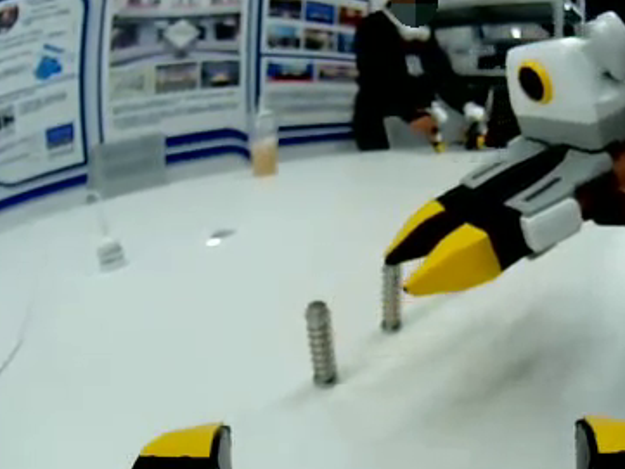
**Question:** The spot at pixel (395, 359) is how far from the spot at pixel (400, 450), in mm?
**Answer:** 82 mm

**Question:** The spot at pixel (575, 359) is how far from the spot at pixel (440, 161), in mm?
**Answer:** 1011 mm

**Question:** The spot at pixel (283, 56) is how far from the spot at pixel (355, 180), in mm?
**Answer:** 1882 mm

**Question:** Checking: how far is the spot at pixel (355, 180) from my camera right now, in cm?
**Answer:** 85.8 cm

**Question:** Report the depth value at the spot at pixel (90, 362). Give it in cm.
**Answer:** 25.7 cm

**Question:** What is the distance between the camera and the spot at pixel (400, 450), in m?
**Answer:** 0.168 m

